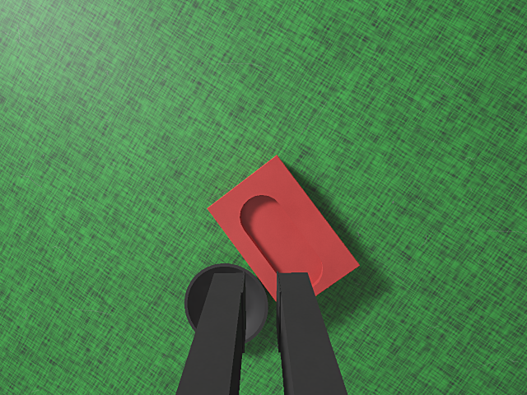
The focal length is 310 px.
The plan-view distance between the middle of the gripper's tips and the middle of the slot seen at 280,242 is 0.01 meters.
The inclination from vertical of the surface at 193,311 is 39 deg.
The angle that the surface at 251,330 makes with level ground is 50 deg.
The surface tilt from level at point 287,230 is 0 deg.
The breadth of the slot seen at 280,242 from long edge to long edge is 0.04 meters.
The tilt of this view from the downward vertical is 6 deg.
